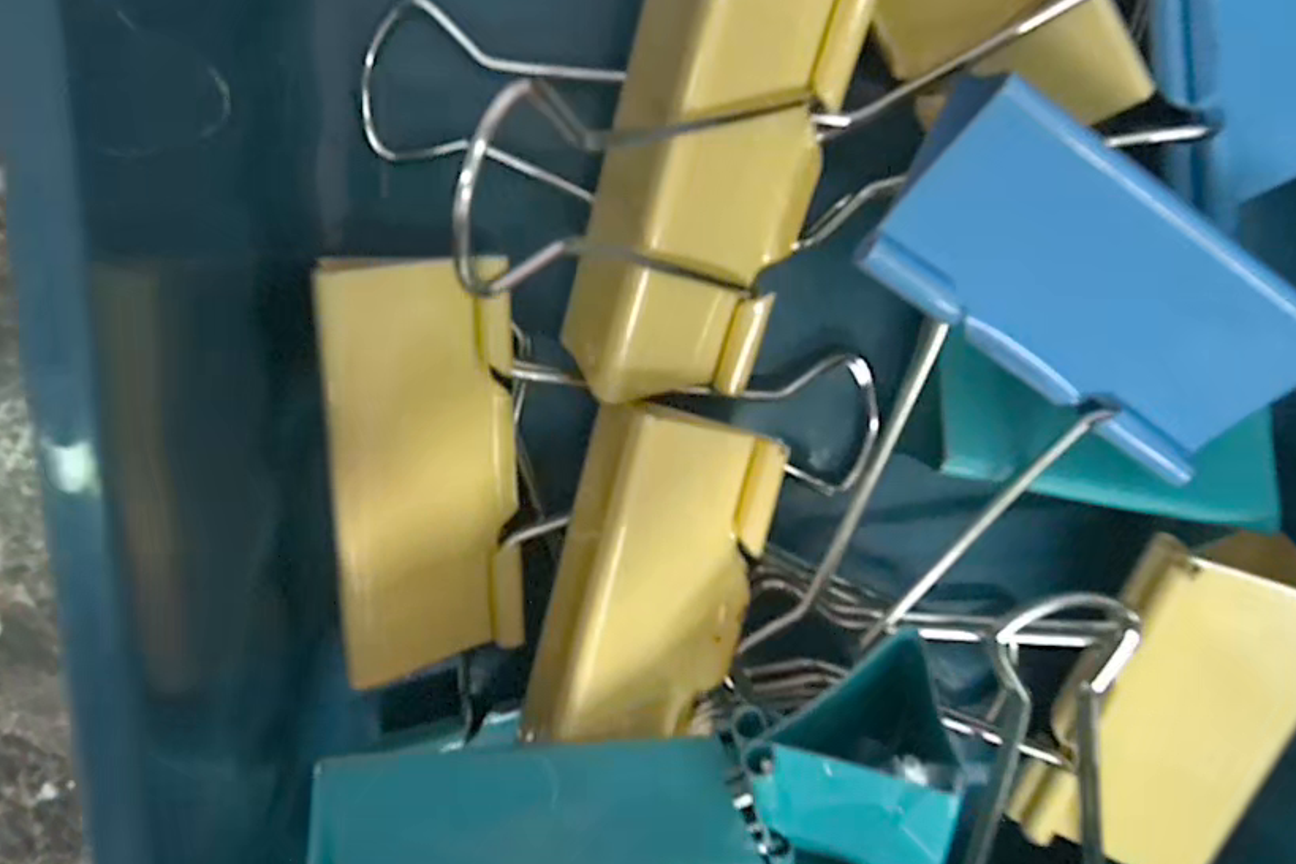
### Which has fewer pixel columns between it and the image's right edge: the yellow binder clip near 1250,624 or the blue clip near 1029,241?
the yellow binder clip

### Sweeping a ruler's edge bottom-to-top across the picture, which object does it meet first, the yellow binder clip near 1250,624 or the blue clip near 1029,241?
the yellow binder clip

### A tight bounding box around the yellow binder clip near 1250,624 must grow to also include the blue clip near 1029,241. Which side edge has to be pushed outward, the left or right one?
left

